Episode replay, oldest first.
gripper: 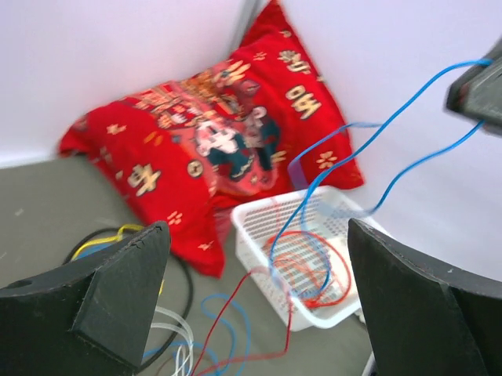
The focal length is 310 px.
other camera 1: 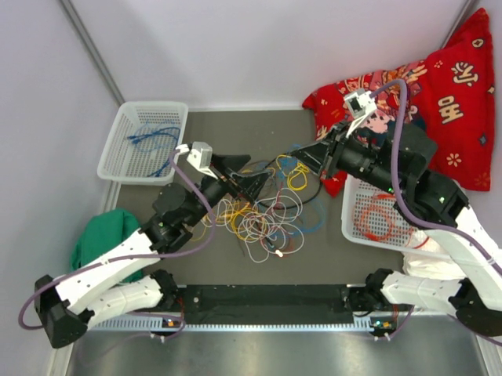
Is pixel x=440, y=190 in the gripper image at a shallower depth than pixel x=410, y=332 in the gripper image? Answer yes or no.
no
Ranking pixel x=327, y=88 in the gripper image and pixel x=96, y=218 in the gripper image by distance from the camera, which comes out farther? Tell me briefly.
Probably pixel x=327, y=88 in the gripper image.
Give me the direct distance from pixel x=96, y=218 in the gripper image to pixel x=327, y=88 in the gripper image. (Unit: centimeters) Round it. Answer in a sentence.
The distance is about 59 centimetres.
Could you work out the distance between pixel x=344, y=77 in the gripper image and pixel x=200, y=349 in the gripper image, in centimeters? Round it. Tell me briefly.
~65 centimetres
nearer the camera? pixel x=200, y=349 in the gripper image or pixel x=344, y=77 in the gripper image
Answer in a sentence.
That would be pixel x=200, y=349 in the gripper image.
